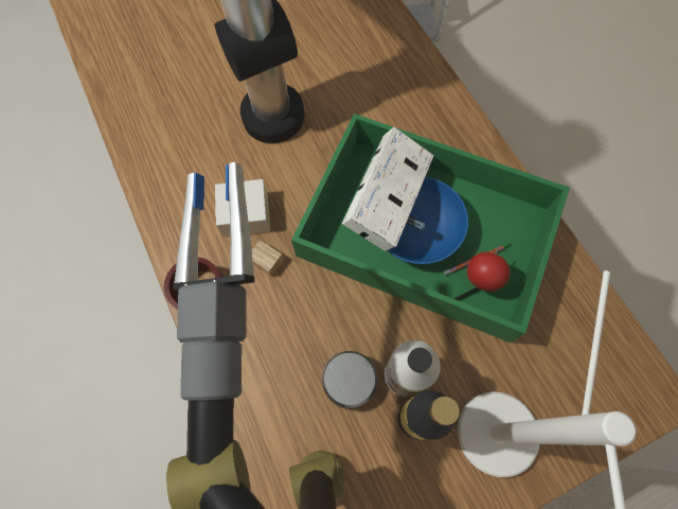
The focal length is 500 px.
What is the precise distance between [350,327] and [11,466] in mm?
1144

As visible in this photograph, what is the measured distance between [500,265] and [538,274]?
0.06 metres

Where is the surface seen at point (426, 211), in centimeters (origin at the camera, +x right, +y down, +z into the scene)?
(15.4, -7.6, 88.0)

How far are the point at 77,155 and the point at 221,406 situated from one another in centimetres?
154.3

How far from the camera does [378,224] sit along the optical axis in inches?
30.09

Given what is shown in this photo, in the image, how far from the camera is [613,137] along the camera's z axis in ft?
5.47

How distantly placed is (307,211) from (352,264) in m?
0.12

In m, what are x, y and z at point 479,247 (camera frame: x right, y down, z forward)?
(0.241, -0.012, 0.859)

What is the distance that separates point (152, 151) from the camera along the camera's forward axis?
94.1 cm

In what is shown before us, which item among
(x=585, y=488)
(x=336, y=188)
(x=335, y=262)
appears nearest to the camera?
(x=335, y=262)

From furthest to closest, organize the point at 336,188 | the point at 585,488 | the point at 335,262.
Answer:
the point at 585,488 > the point at 336,188 > the point at 335,262

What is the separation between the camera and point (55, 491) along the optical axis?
1315 millimetres

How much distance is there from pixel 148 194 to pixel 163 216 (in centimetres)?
5.6

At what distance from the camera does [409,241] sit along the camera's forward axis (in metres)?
0.86

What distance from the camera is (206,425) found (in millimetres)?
427

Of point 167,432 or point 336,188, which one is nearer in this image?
point 336,188

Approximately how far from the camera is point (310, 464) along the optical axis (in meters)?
0.62

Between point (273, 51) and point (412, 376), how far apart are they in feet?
1.70

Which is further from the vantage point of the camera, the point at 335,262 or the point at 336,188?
the point at 336,188

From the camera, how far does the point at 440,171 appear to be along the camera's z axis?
2.988 feet

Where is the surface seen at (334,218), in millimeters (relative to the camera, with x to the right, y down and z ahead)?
(-8, -63, 882)

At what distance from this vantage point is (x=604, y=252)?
5.006 feet

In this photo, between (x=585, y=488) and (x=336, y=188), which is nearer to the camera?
(x=336, y=188)
